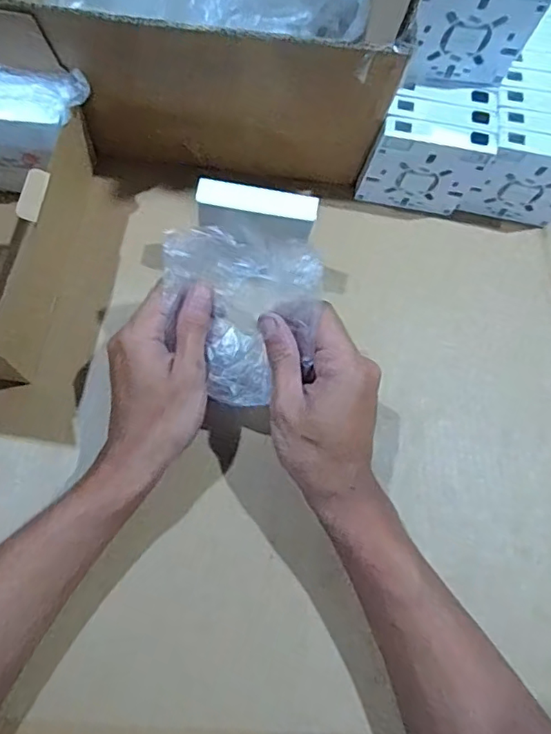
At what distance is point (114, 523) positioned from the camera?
334 mm

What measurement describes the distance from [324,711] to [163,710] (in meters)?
0.10

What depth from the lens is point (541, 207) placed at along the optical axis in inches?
18.55

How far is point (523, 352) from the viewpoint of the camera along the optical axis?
0.46 metres

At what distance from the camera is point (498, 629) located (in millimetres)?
401

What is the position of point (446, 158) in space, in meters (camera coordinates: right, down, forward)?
(0.133, -0.166, 0.420)

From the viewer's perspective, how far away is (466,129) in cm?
41.2

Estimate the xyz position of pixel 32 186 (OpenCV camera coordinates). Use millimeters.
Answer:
(-164, -122, 337)

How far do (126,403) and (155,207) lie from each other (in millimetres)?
204

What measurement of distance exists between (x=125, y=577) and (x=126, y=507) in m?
0.07

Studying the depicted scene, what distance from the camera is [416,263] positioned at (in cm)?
46.9

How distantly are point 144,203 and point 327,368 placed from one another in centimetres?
23.5

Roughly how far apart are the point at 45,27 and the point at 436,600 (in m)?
0.44

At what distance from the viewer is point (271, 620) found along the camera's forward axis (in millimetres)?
381

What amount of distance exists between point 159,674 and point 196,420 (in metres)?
0.17

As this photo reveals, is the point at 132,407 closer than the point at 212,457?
Yes

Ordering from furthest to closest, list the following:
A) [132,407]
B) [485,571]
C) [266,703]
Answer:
[485,571]
[266,703]
[132,407]

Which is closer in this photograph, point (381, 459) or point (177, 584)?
point (177, 584)

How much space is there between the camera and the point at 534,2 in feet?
1.17

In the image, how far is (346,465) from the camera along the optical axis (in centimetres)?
34.1

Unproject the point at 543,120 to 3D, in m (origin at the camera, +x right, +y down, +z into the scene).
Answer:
(0.207, -0.194, 0.421)

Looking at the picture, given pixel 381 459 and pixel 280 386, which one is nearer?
pixel 280 386

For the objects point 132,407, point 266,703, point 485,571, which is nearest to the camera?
point 132,407
